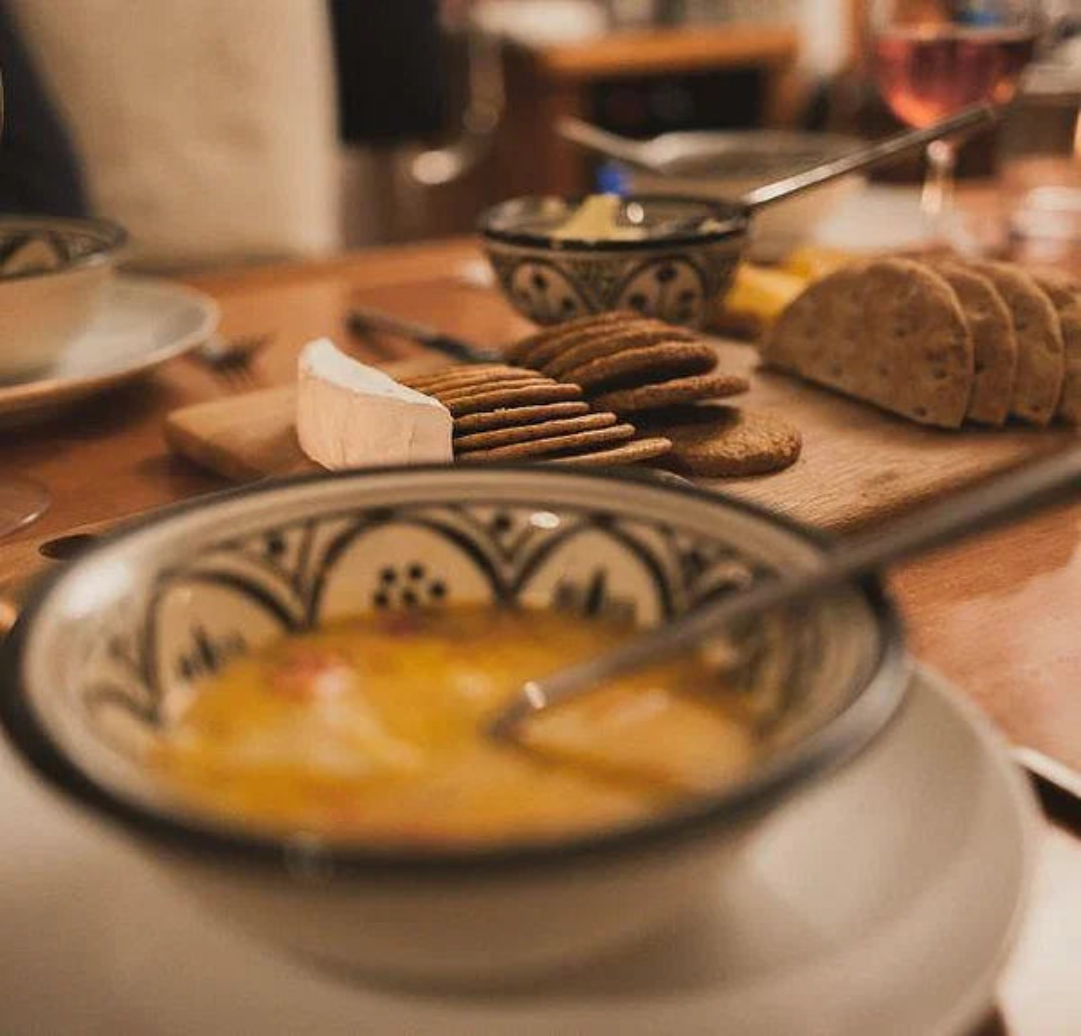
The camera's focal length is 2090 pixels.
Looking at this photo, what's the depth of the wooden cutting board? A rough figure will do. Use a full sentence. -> The photo places the wooden cutting board at a depth of 79 centimeters.
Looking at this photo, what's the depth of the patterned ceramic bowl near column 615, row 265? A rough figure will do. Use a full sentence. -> The photo places the patterned ceramic bowl near column 615, row 265 at a depth of 92 centimeters.
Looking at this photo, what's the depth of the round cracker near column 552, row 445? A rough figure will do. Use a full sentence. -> The photo places the round cracker near column 552, row 445 at a depth of 77 centimeters.
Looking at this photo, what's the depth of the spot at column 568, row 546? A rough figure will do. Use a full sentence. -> The photo places the spot at column 568, row 546 at a depth of 61 centimeters.
